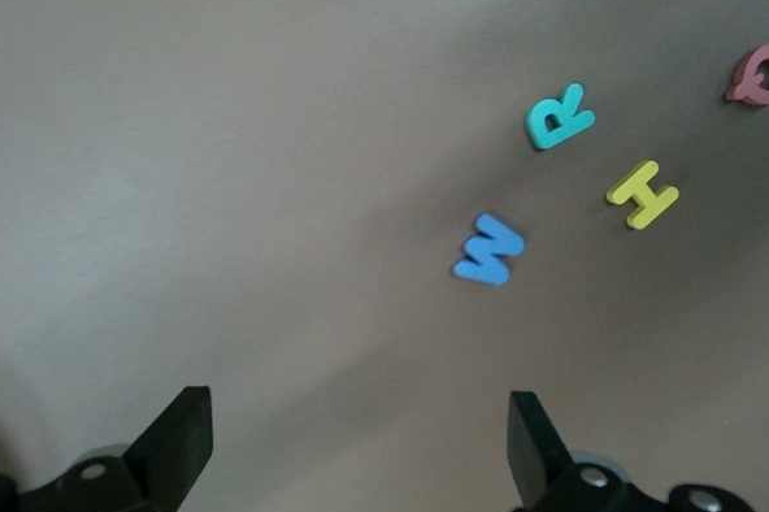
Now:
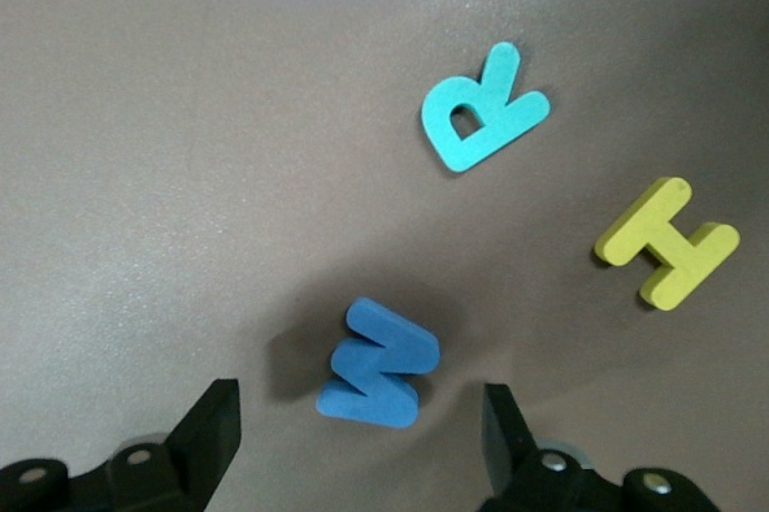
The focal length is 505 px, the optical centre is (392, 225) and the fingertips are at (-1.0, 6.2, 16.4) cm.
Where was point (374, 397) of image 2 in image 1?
[486, 267]
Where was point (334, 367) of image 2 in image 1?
[466, 249]
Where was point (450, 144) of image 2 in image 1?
[542, 134]
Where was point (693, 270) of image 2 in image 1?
[654, 209]
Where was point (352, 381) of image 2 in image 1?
[475, 257]
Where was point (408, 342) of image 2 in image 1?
[508, 238]
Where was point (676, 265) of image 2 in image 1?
[646, 206]
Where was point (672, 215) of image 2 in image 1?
[647, 179]
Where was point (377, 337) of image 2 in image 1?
[491, 234]
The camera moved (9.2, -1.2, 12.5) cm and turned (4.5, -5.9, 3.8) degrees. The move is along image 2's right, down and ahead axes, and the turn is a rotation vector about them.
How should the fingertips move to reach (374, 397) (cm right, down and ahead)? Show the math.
Match in image 1: (486, 267)
Lens distortion: small
With the camera's turn undone = (486, 267) rotated by (-4.5, 5.9, -3.8) degrees = (546, 301)
Parallax in x = 546 - 374 = 172 px
Pixels from centre = 546 - 392 = 154 px
Depth = (focal length * move right - pixels from centre * move ahead) / parallax = (505 * 9.2 - 154 * 12.5) / 172 = (4646 - 1925) / 172 = 2721 / 172 = 15.8 cm
Right of the camera = (x - centre x) * depth / focal length = (374 - 392) * 15.8 / 505 = -0.6 cm
Down from the camera = (y - centre y) * depth / focal length = (397 - 225) * 15.8 / 505 = 5.4 cm
Offset = (right, down, depth) - fingertips = (-0.6, 5.4, 15.8) - (-1.0, 6.2, 16.4) = (0.4, -0.8, -0.6) cm
Between the fingers? yes
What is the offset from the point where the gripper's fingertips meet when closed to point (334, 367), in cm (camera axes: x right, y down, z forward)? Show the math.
Match in image 1: (466, 249)
Lens distortion: small
With the camera's turn undone = (466, 249) rotated by (-4.5, 5.9, -3.8) degrees = (524, 283)
Parallax in x = 524 - 334 = 190 px
Pixels from centre = 524 - 392 = 132 px
Depth = (focal length * move right - pixels from centre * move ahead) / parallax = (505 * 9.2 - 132 * 12.5) / 190 = (4646 - 1650) / 190 = 2996 / 190 = 15.8 cm
Right of the camera = (x - centre x) * depth / focal length = (334 - 392) * 15.8 / 505 = -1.8 cm
Down from the camera = (y - centre y) * depth / focal length = (367 - 225) * 15.8 / 505 = 4.4 cm
Offset = (right, down, depth) - fingertips = (-1.8, 4.4, 15.8) - (-1.0, 6.2, 16.4) = (-0.8, -1.8, -0.6) cm
Between the fingers? no
